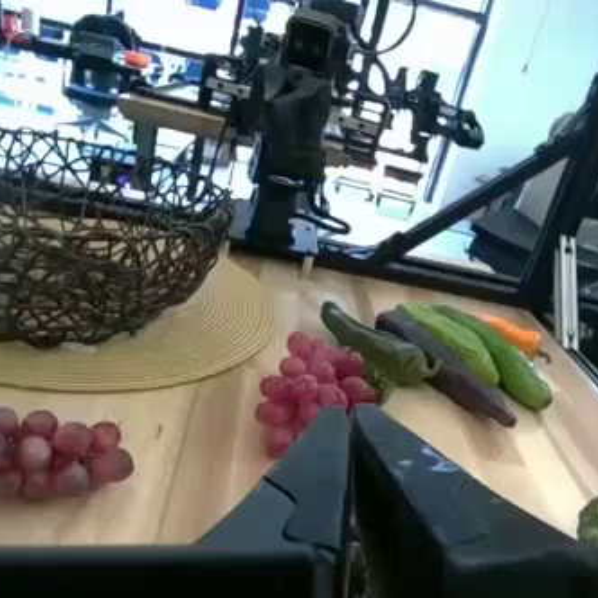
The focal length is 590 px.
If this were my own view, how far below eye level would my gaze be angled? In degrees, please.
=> 22
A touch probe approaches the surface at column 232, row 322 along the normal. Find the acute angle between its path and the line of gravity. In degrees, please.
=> 1
